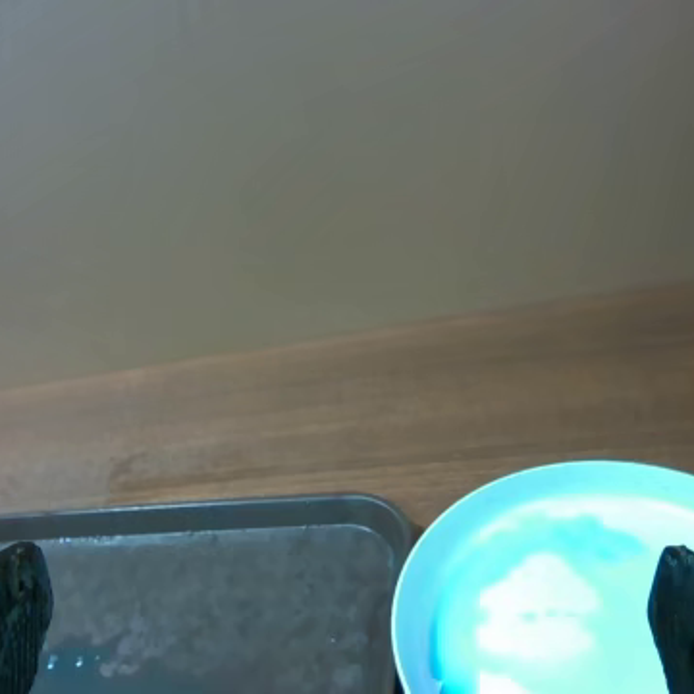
The left/right gap between the gripper fingers and the plate @ (525, 579) measures 3 in to the right.
To be level with the plate @ (525, 579), the gripper must still advance 6 in.
